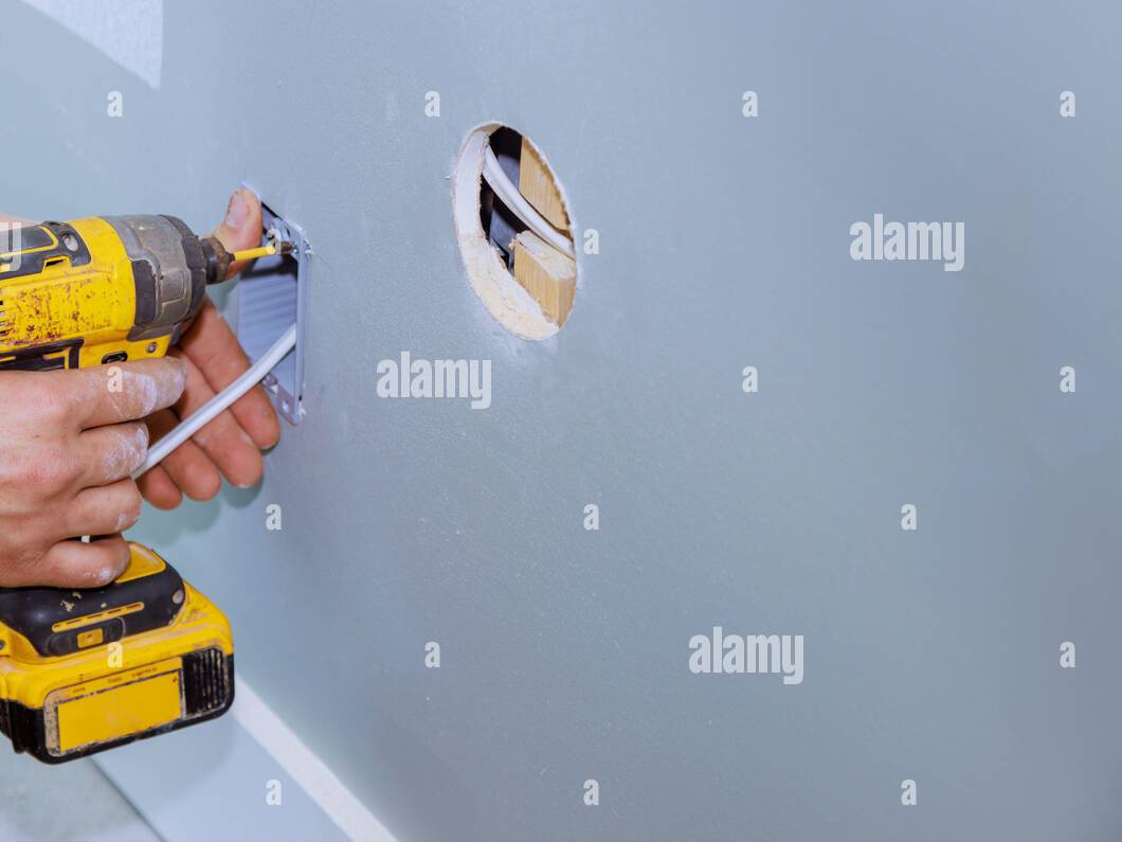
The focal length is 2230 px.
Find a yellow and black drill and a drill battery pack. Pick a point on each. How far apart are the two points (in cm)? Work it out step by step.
Yellow and black drill: pixel (149, 608), depth ≈ 98.1 cm
Drill battery pack: pixel (98, 662), depth ≈ 96.2 cm
Gap across the image ≈ 2.9 cm
Depth gap = 98.1 - 96.2 = 1.9 cm
Total distance = √(gap across the image² + depth gap²) = √(2.9² + 1.9²) = 3.5 cm
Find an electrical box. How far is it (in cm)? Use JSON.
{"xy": [277, 311], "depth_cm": 103.6}
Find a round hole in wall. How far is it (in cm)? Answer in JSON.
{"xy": [514, 230], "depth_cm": 88.3}
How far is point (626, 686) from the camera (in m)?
0.850
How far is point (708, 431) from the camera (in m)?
0.776
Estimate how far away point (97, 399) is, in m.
0.917
